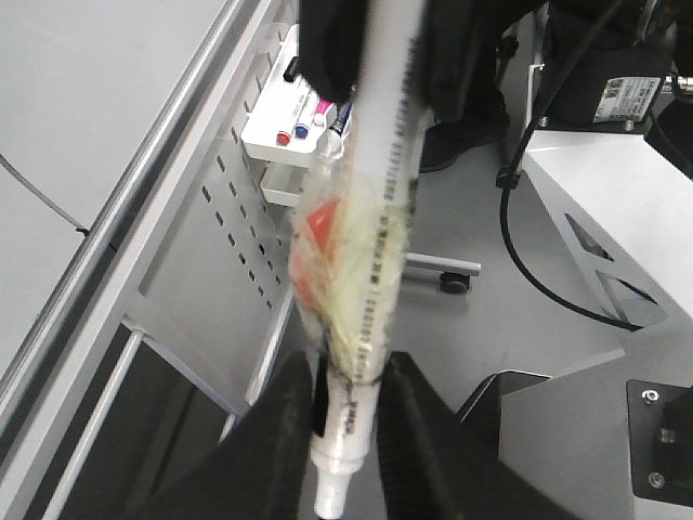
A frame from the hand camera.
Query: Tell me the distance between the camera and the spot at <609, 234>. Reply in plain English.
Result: Roughly 439 millimetres from the viewpoint.
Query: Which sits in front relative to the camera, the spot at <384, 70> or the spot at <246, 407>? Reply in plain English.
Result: The spot at <384, 70> sits closer.
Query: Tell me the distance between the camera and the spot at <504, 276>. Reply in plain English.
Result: Somewhere near 1236 millimetres.
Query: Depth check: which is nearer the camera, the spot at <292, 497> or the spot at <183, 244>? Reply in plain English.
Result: The spot at <292, 497> is closer to the camera.
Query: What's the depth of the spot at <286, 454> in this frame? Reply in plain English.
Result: Roughly 75 millimetres from the viewpoint.
